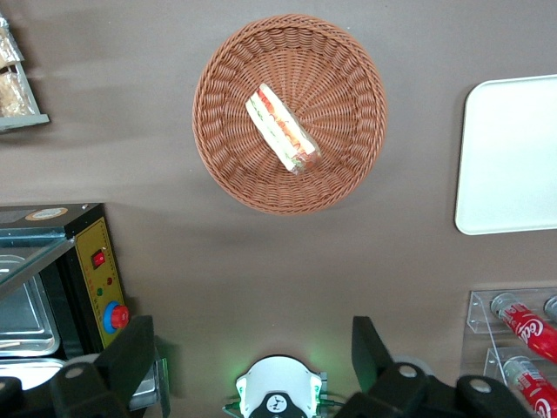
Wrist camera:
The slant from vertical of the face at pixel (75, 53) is 90°.
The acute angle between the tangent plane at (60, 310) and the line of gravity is 75°.
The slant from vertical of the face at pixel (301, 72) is 89°.
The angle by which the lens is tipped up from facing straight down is 19°.
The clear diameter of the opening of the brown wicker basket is 27.8 cm.
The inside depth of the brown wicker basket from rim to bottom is 4.4 cm.
